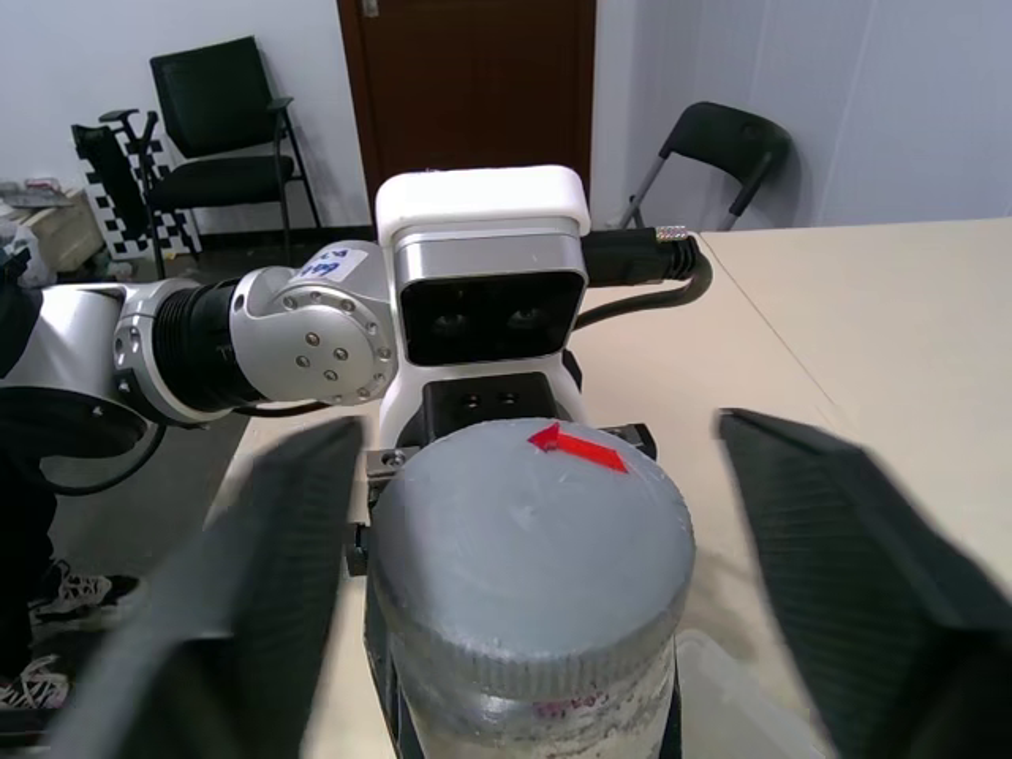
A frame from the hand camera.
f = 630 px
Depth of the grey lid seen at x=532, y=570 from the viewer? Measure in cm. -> About 7.6 centimeters.
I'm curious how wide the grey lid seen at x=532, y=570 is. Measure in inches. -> The grey lid seen at x=532, y=570: about 1.6 inches.
